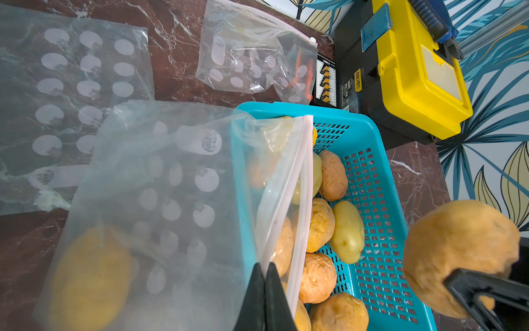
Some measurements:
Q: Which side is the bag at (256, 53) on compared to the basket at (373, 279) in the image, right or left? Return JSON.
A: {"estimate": "left"}
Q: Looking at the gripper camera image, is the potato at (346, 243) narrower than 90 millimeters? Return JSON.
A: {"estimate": true}
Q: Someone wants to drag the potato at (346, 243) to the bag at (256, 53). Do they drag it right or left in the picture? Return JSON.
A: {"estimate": "left"}
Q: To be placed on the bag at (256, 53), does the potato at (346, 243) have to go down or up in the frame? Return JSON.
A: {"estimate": "up"}
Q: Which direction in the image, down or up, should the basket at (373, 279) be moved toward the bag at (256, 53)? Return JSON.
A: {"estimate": "up"}
